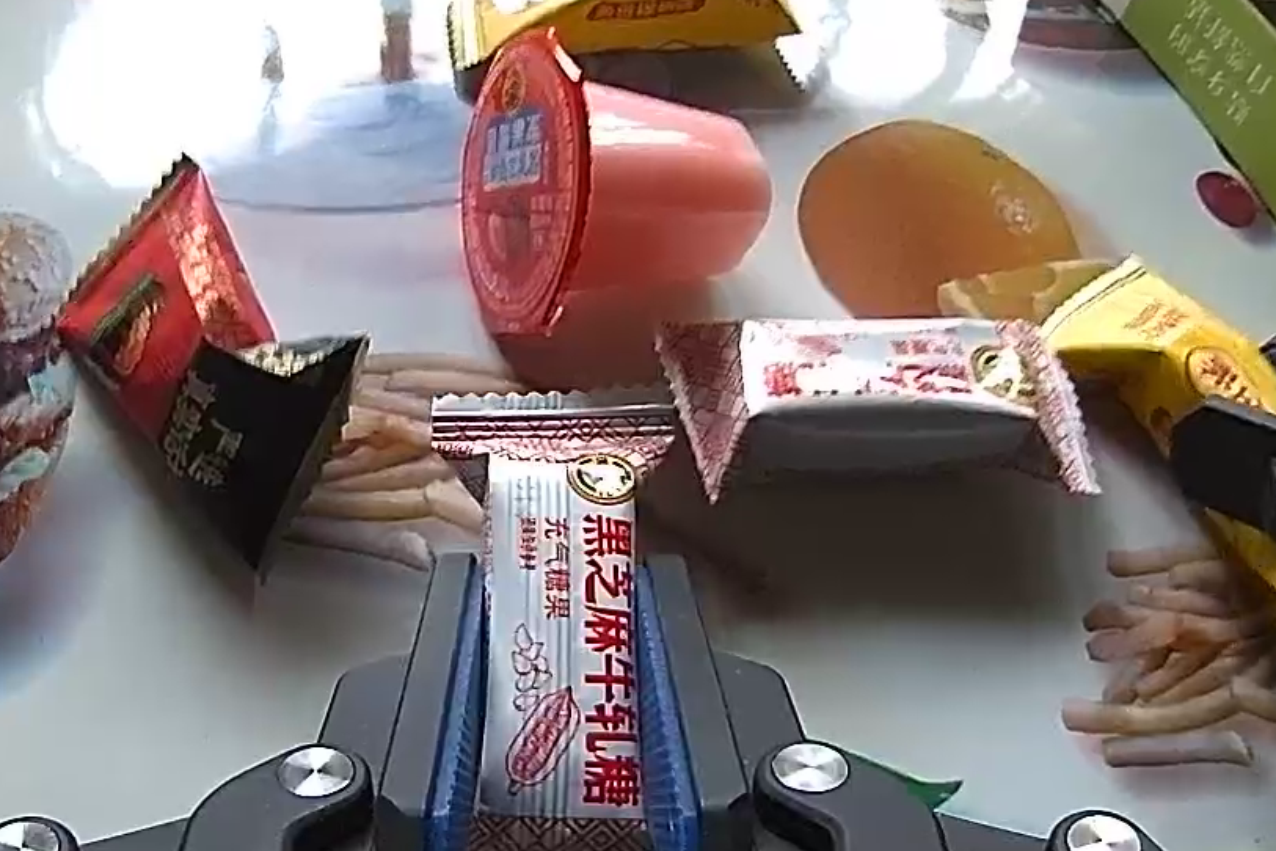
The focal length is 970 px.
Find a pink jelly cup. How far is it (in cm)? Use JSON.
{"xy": [586, 189], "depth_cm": 13.1}
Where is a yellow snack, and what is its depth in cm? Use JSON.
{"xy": [1126, 330], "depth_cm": 15.0}
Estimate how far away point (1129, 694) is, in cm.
12.8
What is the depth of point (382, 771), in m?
0.080
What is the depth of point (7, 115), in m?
0.184
